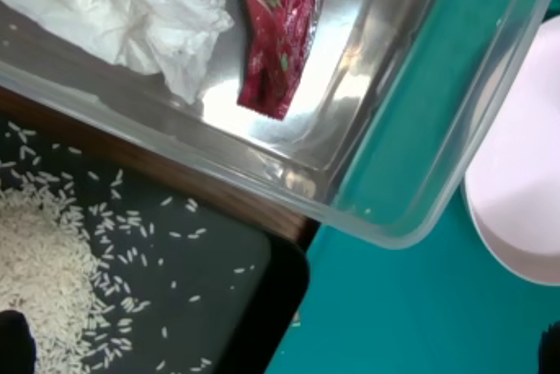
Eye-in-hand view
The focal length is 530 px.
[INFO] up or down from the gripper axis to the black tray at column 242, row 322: Down
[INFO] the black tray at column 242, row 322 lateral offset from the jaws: Left by 3 centimetres
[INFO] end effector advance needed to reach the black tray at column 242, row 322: 18 centimetres
